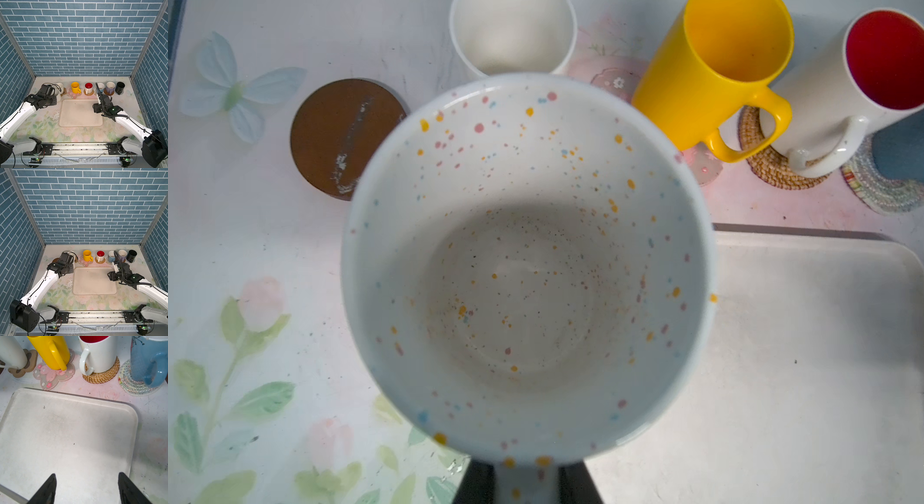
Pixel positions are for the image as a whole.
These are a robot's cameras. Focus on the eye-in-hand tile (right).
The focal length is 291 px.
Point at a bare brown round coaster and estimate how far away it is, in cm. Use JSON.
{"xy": [343, 136], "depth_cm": 27.5}
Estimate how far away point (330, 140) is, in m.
0.273
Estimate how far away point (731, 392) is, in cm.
27.3
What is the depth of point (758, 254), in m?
0.291
